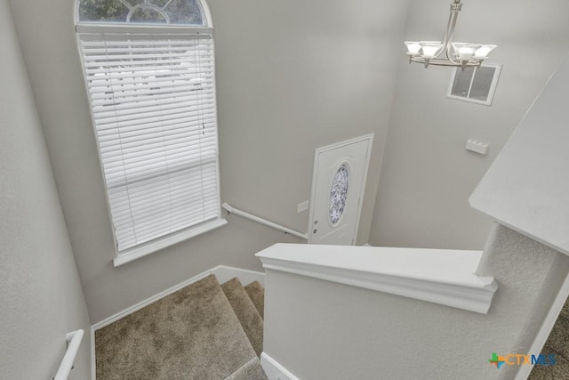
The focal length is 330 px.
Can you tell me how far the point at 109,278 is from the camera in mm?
2568

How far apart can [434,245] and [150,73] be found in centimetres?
370

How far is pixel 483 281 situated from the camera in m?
0.69

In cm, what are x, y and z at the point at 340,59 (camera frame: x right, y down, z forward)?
(55, -130, 327)

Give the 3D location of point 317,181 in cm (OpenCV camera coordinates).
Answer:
(38, -9, 378)

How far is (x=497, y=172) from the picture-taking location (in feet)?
2.01

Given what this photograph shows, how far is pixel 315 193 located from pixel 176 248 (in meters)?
1.69

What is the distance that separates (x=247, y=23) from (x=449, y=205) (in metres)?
2.95

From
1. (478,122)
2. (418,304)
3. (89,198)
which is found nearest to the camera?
(418,304)

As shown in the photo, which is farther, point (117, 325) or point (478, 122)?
point (478, 122)

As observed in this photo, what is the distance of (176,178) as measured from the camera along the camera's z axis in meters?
2.64

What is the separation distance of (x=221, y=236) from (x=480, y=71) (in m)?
3.00

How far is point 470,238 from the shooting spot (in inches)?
145

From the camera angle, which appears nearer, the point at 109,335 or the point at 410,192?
the point at 109,335

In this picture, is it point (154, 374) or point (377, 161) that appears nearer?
point (154, 374)

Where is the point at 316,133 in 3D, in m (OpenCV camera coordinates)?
(0.34, -0.59, 3.44)

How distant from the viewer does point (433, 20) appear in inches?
136

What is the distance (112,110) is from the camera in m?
2.12

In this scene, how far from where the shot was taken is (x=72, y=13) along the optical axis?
1.81 m

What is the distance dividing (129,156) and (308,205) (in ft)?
6.91

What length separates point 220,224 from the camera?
118 inches

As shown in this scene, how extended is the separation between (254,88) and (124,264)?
176 centimetres

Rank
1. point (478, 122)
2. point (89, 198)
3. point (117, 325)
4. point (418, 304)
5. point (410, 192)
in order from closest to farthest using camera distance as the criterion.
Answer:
point (418, 304)
point (89, 198)
point (117, 325)
point (478, 122)
point (410, 192)
